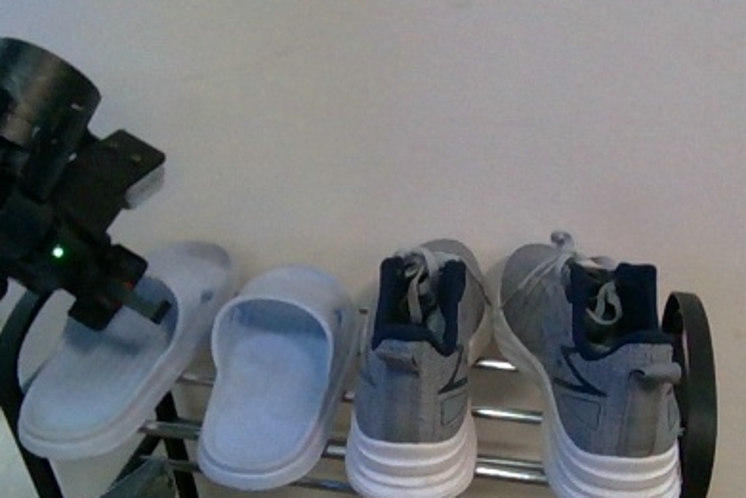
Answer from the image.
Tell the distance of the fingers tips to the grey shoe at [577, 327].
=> 352 mm
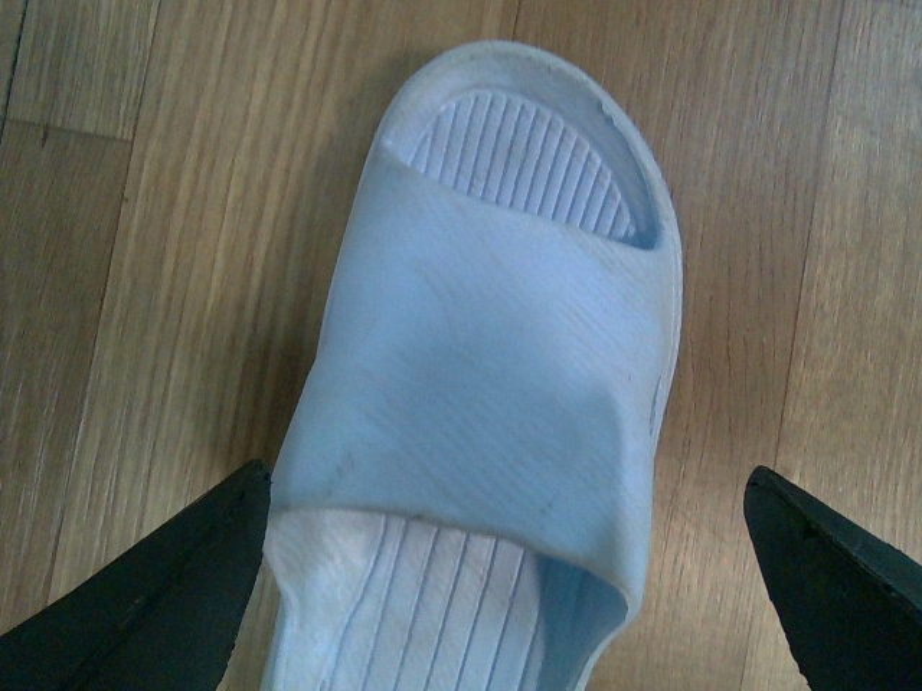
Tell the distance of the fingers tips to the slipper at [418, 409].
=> 26 mm
